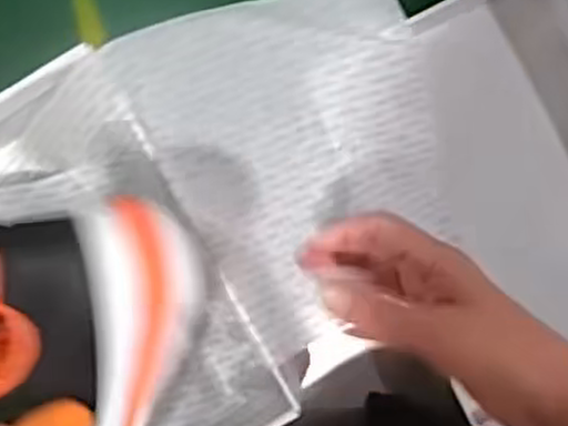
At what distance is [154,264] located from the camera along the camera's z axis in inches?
15.68

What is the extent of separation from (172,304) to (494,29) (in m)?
0.39

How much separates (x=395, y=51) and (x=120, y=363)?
31.8 cm

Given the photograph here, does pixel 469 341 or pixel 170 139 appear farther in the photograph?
pixel 170 139

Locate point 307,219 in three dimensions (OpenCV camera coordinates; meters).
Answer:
(0.016, 0.004, 0.614)

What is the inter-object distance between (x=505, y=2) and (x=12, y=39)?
44.5 cm

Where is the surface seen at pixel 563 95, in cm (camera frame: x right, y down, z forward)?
(20.6, -8.8, 66.6)

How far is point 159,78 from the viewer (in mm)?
580

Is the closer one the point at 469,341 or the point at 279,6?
the point at 469,341

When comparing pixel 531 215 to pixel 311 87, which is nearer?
pixel 311 87

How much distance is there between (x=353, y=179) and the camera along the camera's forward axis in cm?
62.0

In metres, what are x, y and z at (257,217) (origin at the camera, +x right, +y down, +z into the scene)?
(-0.019, 0.003, 0.607)

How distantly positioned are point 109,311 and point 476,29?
1.349ft

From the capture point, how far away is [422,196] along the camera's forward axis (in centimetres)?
65.3

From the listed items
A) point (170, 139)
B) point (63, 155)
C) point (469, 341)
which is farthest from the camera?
point (63, 155)

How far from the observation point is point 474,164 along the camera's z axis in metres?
0.71

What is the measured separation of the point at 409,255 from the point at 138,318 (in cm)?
14.3

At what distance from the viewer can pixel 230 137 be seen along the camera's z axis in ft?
1.98

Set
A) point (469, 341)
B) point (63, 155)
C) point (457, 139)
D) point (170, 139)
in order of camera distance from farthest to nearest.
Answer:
point (457, 139) > point (63, 155) > point (170, 139) > point (469, 341)

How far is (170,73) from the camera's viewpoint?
1.913 feet

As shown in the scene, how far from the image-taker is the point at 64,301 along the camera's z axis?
0.39 metres

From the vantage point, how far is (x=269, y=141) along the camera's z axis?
2.001 ft
